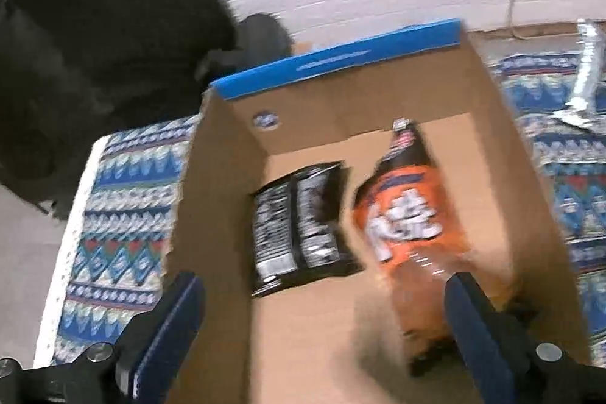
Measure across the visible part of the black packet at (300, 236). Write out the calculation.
Real size ≈ 9.5 cm
Edge pixels: (290, 173), (308, 282)
Size in the image = √((308 − 290)² + (282 − 173)²) = 110 px
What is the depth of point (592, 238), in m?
0.232
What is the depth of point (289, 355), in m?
0.267
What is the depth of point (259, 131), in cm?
36.8
